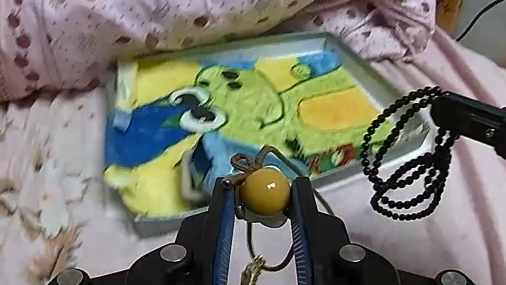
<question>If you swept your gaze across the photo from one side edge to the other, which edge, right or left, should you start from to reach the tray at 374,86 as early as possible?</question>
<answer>right</answer>
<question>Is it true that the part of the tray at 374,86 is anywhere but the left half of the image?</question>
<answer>yes</answer>
